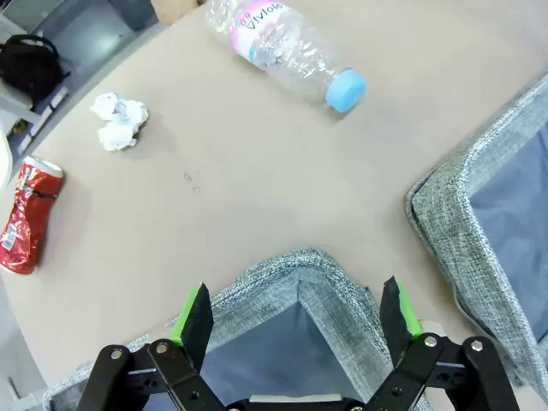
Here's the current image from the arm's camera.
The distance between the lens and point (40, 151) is 0.30 meters.
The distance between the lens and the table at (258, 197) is 0.25 meters.
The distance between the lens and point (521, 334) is 0.13 meters.
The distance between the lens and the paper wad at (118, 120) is 0.26 meters.
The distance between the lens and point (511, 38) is 0.23 meters.
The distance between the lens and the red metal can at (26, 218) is 0.25 meters.
